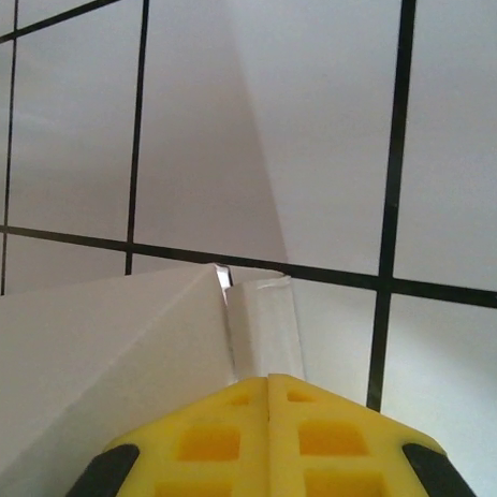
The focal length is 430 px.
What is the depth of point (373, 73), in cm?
11.1
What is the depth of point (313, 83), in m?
0.121
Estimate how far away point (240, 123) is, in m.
0.135
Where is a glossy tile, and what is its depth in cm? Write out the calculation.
Position in the image: (76, 75)
Edges: (65, 231), (80, 16)
Size in the image = √((80 - 65)² + (231 - 16)²) = 216 px
Physical size ≈ 9.5 cm
Distance from the camera = focal length · physical size / size in the image = 430 · 9.5 / 216 = 18.9 cm
